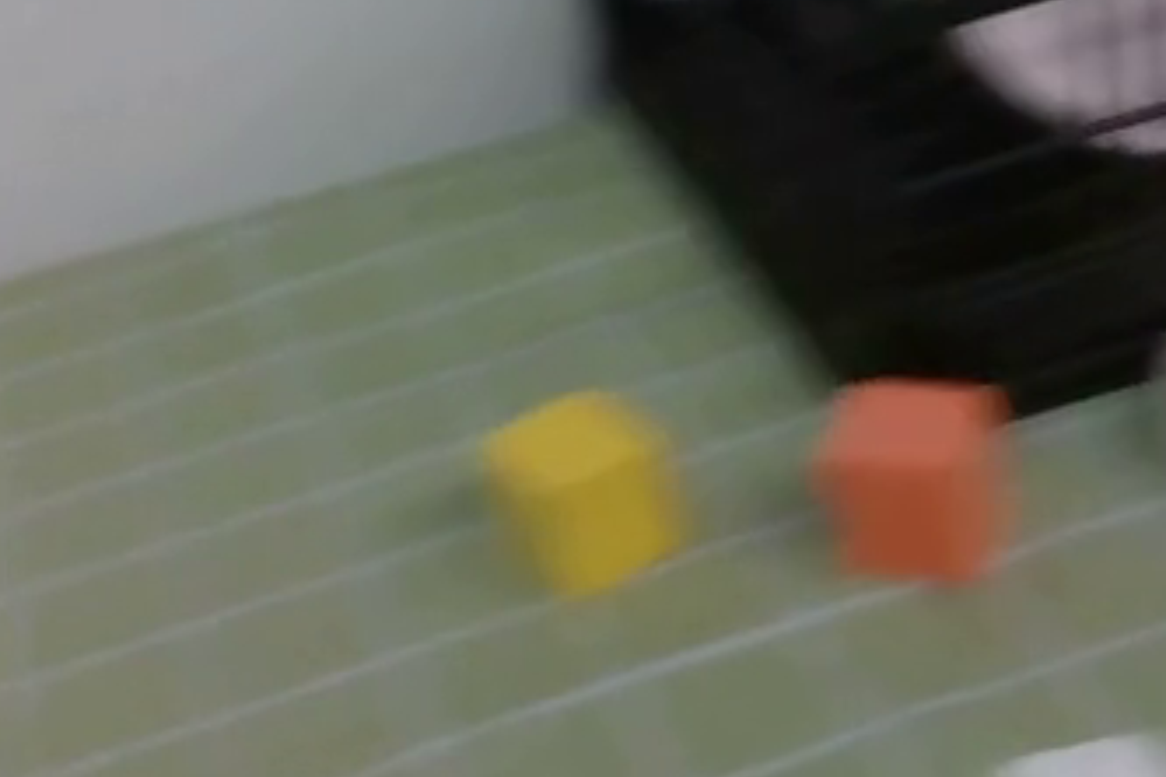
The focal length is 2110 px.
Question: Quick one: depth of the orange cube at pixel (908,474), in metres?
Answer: The distance between the lens and the orange cube at pixel (908,474) is 0.531 m.

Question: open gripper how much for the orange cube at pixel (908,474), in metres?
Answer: The estimated width of the orange cube at pixel (908,474) is 0.049 m.

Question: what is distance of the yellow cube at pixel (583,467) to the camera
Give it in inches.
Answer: From where the picture was taken, the yellow cube at pixel (583,467) is about 21.8 in away.

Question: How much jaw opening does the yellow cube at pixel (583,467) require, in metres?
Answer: The yellow cube at pixel (583,467) is approximately 0.045 m in width.

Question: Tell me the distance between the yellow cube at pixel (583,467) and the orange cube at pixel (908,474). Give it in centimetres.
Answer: The estimated distance from the orange cube at pixel (908,474) to the yellow cube at pixel (583,467) is 8.6 cm.

